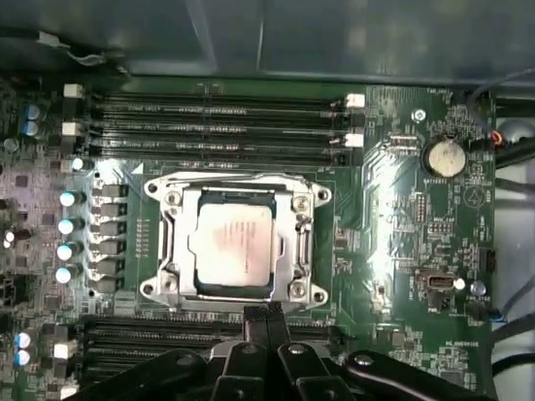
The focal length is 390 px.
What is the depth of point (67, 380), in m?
0.196
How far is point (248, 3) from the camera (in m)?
0.132
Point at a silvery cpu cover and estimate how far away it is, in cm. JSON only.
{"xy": [296, 248], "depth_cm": 20.6}
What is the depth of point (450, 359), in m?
0.210
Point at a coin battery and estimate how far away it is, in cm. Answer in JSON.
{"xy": [444, 157], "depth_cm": 20.8}
